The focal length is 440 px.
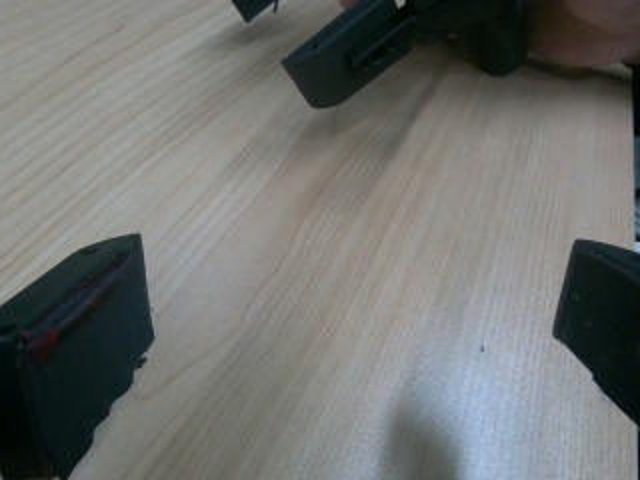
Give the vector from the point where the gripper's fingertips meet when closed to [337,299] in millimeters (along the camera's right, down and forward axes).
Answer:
(-2, 11, 25)

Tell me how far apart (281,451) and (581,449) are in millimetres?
82

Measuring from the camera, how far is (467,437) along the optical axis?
4.62 inches

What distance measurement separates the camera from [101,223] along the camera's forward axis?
0.475 feet

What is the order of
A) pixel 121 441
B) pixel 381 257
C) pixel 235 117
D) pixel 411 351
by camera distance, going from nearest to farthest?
pixel 121 441
pixel 411 351
pixel 381 257
pixel 235 117

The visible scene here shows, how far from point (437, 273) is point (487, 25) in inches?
5.18

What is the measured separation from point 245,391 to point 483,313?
0.08 metres

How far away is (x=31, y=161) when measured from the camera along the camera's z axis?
15.8 centimetres

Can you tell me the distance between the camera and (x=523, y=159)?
0.20m

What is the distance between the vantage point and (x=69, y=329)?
0.06m

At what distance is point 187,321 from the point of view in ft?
0.42

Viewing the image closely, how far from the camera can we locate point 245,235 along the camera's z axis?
5.90 inches

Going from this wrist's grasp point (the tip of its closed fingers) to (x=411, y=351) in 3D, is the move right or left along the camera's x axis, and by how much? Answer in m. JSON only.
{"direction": "right", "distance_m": 0.020}

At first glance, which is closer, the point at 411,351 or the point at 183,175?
the point at 411,351

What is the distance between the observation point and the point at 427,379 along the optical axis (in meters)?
0.13

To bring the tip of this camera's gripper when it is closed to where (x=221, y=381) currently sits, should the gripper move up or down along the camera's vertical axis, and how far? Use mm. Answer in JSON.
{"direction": "down", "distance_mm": 31}

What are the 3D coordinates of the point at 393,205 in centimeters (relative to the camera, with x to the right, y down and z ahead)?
(2.8, -1.4, 16.9)

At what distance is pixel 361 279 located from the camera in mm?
145

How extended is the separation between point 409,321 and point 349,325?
2.0cm

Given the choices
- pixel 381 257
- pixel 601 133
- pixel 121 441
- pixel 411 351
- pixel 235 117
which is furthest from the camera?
pixel 601 133

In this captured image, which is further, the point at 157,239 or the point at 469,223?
the point at 469,223

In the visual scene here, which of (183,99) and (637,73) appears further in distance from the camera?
(637,73)

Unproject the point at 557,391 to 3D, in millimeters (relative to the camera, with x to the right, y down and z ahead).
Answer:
(70, 45, 129)

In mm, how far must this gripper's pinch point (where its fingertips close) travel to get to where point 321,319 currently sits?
27

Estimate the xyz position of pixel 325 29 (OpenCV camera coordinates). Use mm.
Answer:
(2, -69, 142)

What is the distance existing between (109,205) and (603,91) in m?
0.26

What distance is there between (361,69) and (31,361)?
0.13 metres
